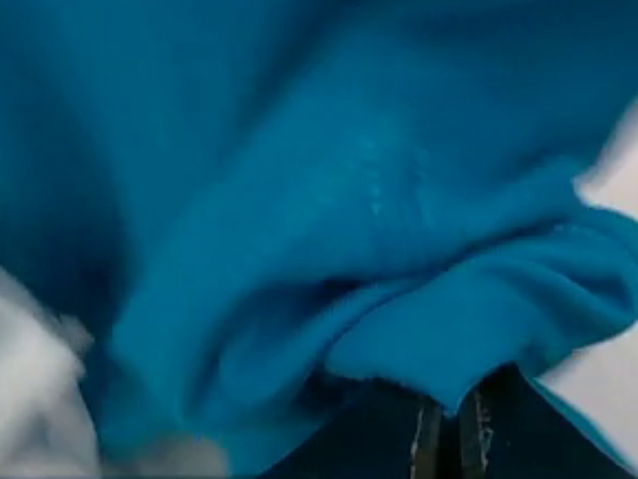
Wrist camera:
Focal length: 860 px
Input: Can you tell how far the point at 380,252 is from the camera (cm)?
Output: Roughly 12.4cm from the viewpoint.
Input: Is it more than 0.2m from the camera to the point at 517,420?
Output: No.
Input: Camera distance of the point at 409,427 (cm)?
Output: I'd say 9.5cm.
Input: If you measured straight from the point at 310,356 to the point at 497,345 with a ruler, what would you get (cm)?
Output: Looks like 2.7cm.
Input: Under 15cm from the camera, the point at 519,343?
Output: Yes.
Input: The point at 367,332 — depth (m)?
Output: Roughly 0.119m from the viewpoint.
